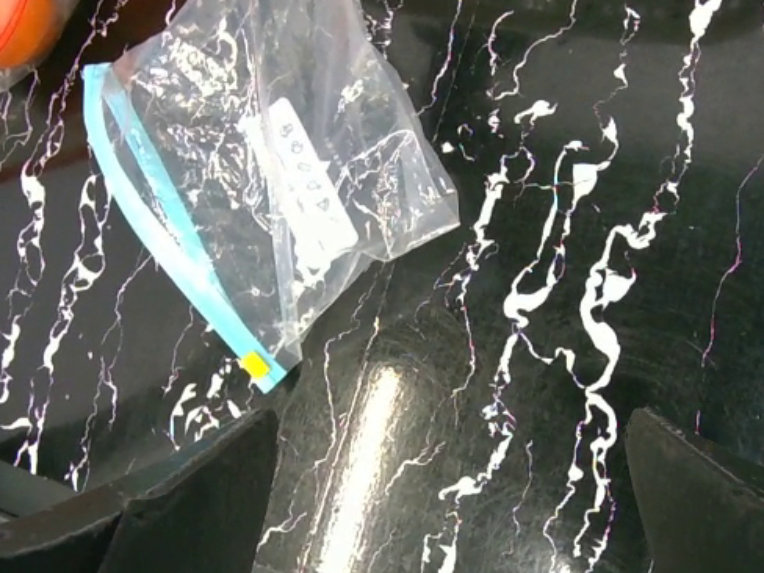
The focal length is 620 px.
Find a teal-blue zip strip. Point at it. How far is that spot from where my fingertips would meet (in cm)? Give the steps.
Where the fingertips would meet: at (449, 426), depth ≈ 14.9 cm
Teal-blue zip strip: at (188, 268), depth ≈ 33.8 cm
Forward = object depth − fingertip depth = 33.8 − 14.9 = 18.9 cm
Right of the fingertips ≈ -14.7 cm
Down from the fingertips ≈ -6.3 cm
Total distance = √(forward² + right² + down²) = √(18.9² + (-14.7)² + (-6.3)²) = 24.8 cm
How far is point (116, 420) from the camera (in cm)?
37.4
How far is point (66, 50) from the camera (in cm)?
42.3
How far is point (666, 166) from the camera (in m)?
0.320
